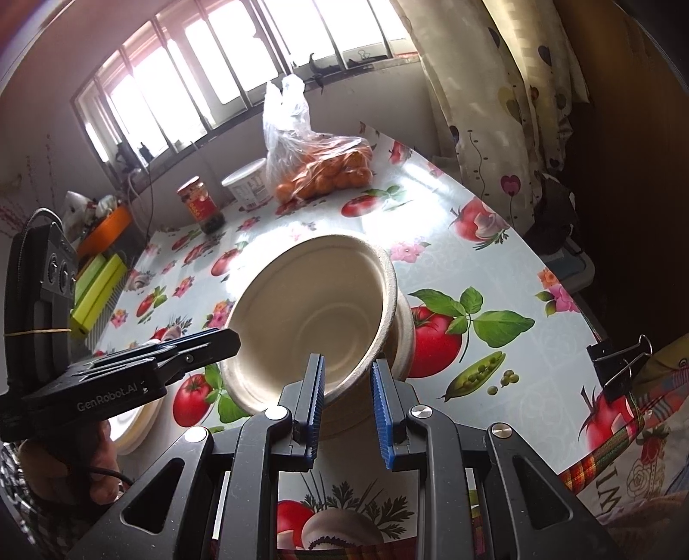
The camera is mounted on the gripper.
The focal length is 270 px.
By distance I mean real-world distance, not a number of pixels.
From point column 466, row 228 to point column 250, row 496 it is 30.4 centimetres.
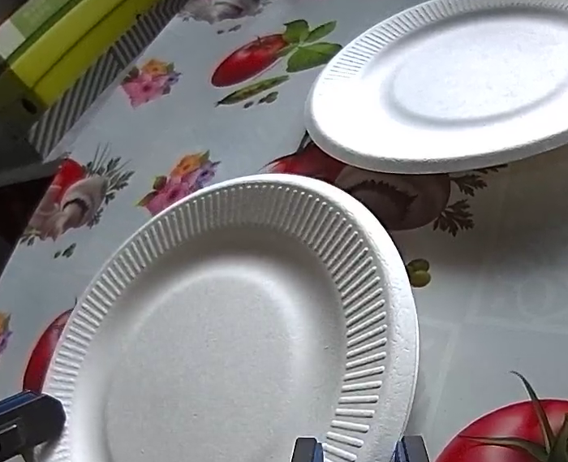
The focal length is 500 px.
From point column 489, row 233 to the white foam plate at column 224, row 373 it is 10.7 centimetres.
